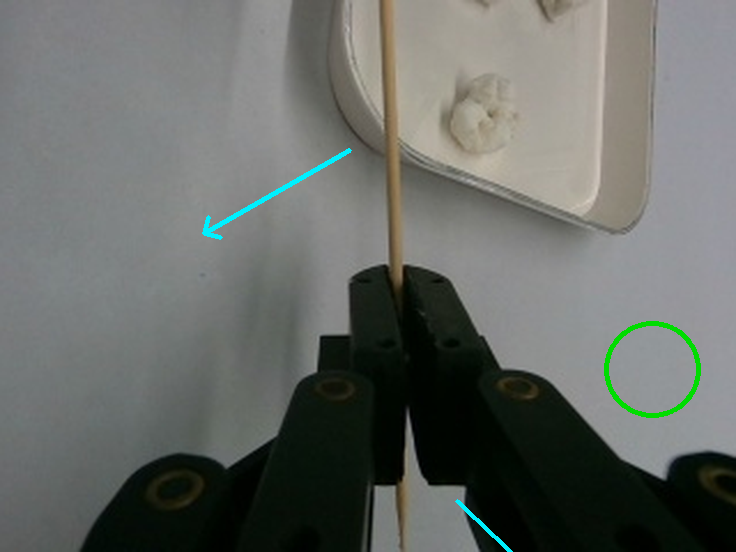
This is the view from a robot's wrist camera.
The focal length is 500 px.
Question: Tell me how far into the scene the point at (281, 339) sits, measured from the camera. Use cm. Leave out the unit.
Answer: 12.1

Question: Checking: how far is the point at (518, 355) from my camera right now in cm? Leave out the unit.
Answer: 17.8

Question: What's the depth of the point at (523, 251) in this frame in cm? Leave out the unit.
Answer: 18.3

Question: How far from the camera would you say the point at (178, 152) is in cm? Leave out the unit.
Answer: 10.8

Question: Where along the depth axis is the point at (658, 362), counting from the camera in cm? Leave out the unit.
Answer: 24.3

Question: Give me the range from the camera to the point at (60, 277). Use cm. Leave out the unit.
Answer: 9.3

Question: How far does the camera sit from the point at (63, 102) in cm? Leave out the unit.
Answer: 9.5

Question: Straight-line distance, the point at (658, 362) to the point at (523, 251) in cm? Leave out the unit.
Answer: 11.5

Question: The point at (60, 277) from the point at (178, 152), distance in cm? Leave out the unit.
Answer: 3.5

